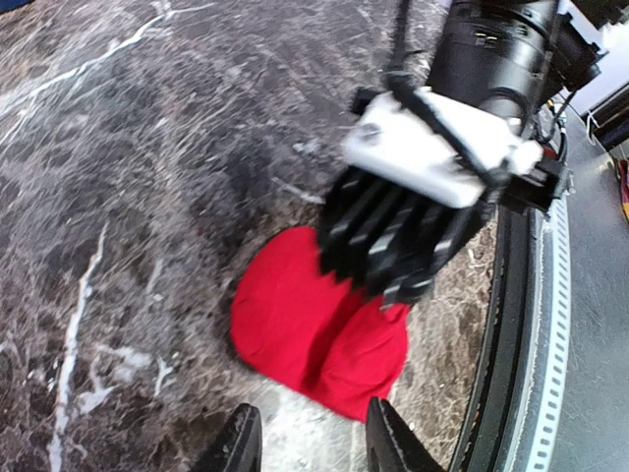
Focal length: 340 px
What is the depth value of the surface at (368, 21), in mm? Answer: approx. 313 mm
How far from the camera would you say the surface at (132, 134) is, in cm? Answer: approx. 17.4 cm
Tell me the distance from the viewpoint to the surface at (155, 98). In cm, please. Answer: approx. 18.8 cm
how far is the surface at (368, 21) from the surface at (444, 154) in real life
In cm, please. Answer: approx. 32.0 cm
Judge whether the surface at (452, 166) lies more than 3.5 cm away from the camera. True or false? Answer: true
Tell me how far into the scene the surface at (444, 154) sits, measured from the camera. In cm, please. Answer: approx. 7.9 cm
